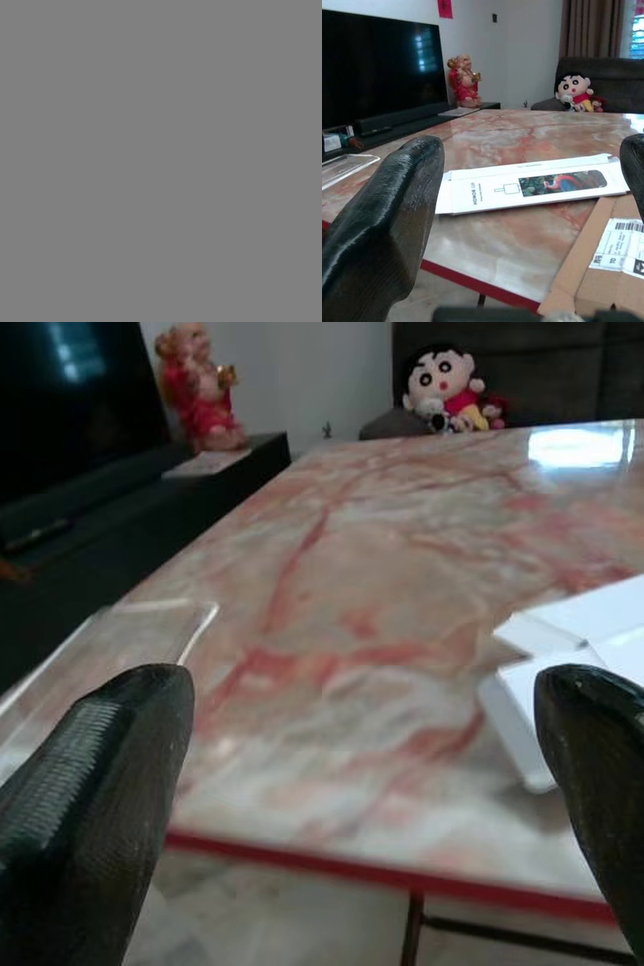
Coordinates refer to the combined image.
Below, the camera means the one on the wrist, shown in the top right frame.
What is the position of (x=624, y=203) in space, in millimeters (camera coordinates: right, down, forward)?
(193, 58, 364)

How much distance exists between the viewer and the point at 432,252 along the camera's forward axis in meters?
0.32

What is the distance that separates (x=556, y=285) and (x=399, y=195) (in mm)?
232

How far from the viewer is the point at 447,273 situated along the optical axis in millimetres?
294

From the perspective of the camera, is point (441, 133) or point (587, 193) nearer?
point (587, 193)

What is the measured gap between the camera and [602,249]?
284 millimetres

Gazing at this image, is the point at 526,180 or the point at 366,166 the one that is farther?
the point at 366,166

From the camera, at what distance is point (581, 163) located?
1.431 ft

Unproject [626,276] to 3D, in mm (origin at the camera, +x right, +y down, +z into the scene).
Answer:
(132, 106, 244)

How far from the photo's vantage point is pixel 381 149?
0.72 m

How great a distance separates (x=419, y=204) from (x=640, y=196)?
7.0 cm

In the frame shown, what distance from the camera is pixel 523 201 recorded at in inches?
15.04

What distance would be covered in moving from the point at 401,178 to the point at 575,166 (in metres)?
0.40

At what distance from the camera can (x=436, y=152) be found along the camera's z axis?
9.2cm

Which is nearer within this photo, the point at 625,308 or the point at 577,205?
the point at 625,308

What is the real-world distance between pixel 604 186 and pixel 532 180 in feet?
0.35

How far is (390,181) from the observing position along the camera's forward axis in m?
0.07
